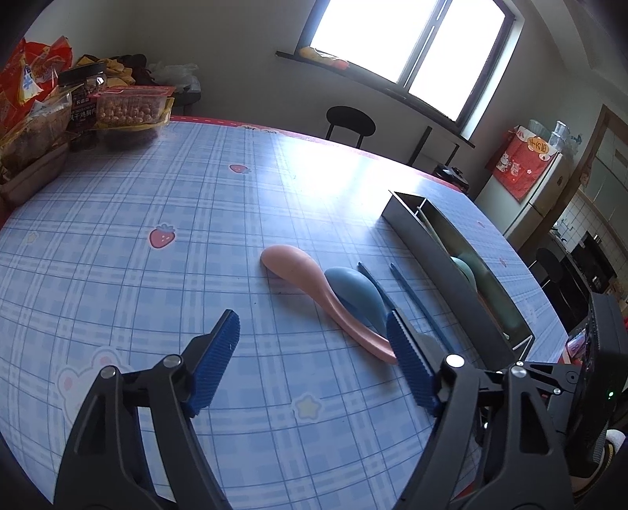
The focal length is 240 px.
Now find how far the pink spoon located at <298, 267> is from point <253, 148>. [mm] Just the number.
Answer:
271
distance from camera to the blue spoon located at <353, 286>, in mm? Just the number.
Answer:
198
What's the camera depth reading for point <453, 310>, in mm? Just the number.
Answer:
244
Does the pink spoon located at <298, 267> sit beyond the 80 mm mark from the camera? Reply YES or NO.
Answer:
YES
